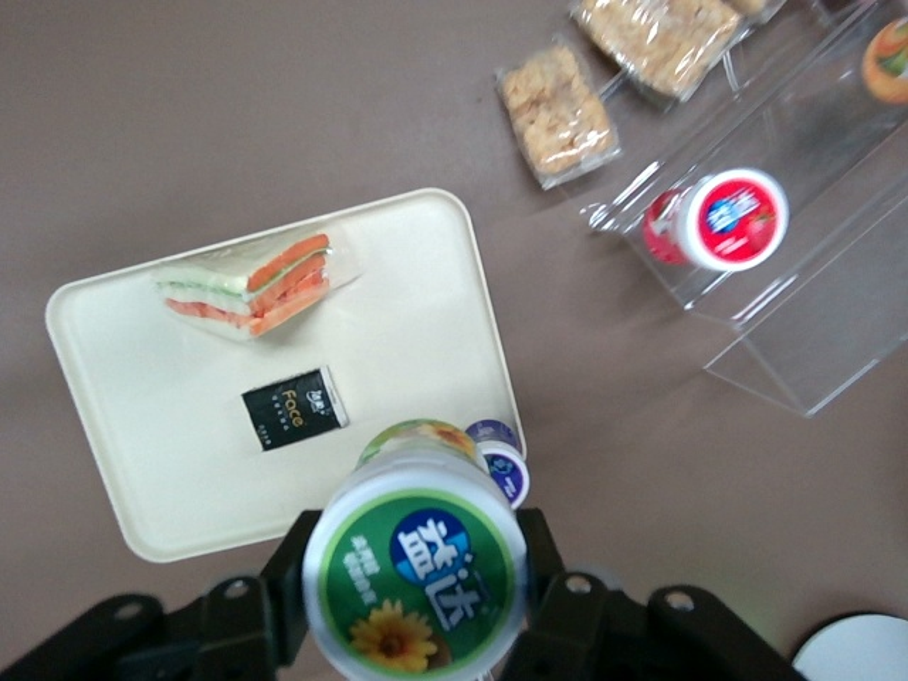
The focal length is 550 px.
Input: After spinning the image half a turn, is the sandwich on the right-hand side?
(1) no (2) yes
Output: 2
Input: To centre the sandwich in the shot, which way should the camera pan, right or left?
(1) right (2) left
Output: 2
